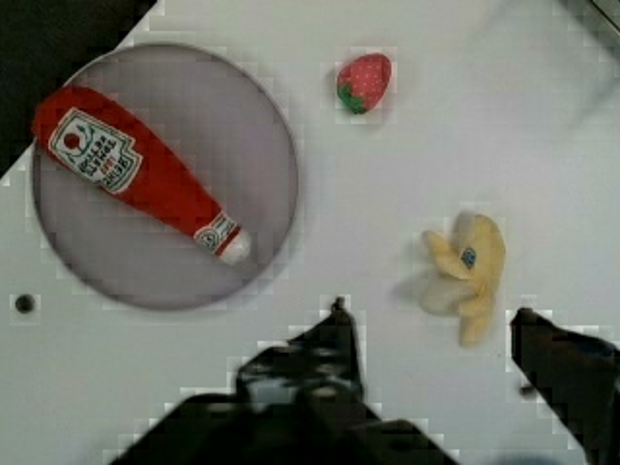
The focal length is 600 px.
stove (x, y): No stove in view
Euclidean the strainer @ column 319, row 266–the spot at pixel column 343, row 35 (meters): Not in this picture
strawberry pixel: column 365, row 82
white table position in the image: column 500, row 124
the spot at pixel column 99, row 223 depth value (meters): 0.571
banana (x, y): column 467, row 270
